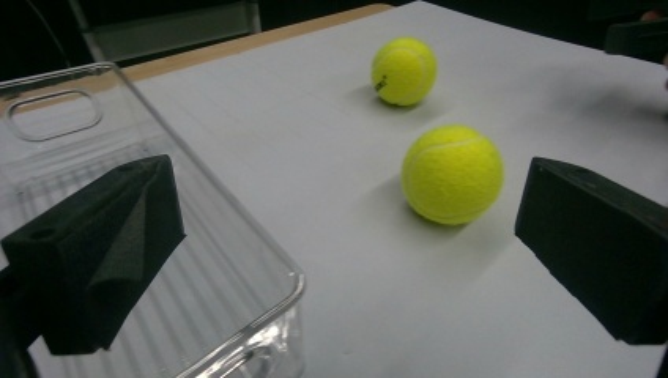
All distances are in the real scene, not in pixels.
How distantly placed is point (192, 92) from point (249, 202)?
0.196m

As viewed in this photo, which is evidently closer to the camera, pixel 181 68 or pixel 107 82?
pixel 107 82

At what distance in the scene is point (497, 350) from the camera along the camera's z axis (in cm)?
17.8

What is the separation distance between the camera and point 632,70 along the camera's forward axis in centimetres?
45.9

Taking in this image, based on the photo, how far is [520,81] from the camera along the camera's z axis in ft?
1.399

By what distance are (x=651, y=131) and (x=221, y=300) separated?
429 mm

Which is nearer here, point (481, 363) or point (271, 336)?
point (271, 336)

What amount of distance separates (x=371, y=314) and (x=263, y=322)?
90 mm

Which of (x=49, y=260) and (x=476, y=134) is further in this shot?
(x=476, y=134)

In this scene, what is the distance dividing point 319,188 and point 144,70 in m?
0.330

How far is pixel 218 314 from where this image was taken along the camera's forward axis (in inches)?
7.45

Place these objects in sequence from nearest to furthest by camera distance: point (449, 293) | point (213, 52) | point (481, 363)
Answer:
point (481, 363), point (449, 293), point (213, 52)

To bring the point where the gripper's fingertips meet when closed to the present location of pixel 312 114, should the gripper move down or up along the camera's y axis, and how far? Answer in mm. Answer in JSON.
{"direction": "up", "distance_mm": 72}

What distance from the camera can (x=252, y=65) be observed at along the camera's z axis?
1.427 feet

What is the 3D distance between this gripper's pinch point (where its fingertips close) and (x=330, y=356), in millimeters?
112

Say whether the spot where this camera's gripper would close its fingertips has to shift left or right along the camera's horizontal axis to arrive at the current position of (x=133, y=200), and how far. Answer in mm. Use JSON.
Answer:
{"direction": "left", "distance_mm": 45}

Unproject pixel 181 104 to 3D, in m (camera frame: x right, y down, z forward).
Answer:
(-0.160, -0.089, 0.358)

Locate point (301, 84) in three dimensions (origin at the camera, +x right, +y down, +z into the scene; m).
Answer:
(-0.038, -0.123, 0.400)

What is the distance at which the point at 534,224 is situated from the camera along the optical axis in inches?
3.31

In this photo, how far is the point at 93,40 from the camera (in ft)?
4.357

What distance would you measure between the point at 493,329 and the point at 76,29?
1676mm

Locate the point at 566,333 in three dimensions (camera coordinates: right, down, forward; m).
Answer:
(0.127, 0.079, 0.186)

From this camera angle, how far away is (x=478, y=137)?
0.212m

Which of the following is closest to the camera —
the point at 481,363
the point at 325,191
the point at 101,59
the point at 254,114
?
the point at 481,363

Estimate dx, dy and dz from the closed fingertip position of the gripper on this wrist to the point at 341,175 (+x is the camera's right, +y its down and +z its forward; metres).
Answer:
(0.001, -0.007, 0.173)

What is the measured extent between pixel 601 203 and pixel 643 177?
1.005ft

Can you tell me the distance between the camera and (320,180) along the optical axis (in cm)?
27.6
